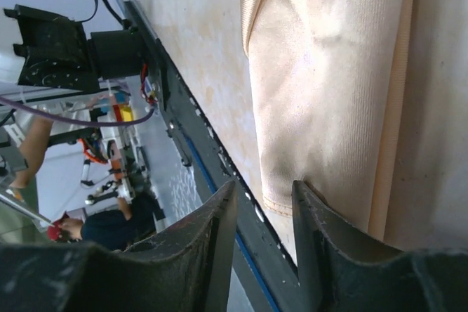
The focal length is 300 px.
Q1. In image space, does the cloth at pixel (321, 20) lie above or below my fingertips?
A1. above

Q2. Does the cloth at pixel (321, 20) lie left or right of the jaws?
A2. right

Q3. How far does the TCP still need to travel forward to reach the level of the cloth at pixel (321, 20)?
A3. roughly 2 cm

